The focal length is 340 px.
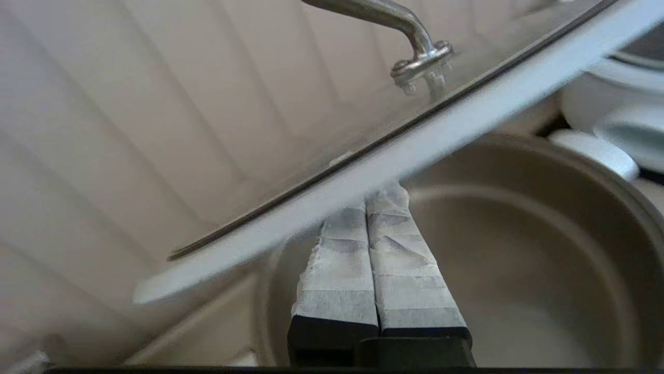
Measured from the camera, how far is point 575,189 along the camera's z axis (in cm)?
28.6

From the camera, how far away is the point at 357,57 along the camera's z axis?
42.2 centimetres

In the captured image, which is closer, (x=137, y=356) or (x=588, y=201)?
(x=588, y=201)

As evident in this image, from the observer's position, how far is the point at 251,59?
36.3cm

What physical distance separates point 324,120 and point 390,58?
0.392ft

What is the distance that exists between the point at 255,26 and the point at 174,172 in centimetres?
18.3

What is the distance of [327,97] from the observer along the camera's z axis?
1.415 feet

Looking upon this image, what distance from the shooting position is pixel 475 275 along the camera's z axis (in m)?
0.35

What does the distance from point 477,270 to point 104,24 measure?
41.8cm

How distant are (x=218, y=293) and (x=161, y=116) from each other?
256mm

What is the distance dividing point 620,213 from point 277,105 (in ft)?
1.13

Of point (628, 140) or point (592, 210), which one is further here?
point (628, 140)

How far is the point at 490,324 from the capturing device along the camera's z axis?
0.31 m

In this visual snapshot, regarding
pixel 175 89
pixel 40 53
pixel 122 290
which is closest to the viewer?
pixel 40 53

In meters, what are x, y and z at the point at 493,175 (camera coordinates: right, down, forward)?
(0.165, -0.016, 0.347)

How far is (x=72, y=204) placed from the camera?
1.147ft

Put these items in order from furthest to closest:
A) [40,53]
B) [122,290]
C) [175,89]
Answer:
[122,290], [175,89], [40,53]

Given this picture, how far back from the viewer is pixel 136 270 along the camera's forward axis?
417mm

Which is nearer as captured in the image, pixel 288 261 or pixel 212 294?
pixel 288 261

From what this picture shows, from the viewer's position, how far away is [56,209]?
0.34m

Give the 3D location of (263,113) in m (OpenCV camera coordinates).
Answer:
(-0.082, -0.092, 0.402)

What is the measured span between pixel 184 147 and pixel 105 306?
23.0 centimetres

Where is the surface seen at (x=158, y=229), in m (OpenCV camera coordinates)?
(-0.209, 0.046, 0.407)
